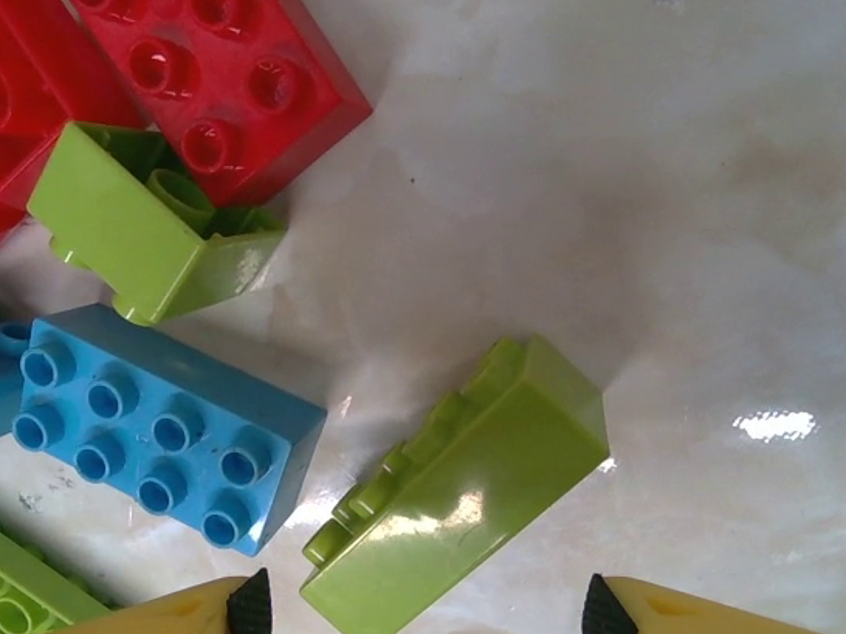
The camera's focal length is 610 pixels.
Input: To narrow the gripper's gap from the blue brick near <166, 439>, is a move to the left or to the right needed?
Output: Left.
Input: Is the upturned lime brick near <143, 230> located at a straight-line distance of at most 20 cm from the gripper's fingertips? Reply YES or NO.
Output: YES.
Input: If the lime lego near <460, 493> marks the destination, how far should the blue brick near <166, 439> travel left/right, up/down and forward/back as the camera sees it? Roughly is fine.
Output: 6 cm right; 1 cm down; 2 cm back.
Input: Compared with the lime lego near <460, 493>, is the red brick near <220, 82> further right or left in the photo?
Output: Left.
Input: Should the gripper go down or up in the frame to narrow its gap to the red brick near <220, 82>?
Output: Up.
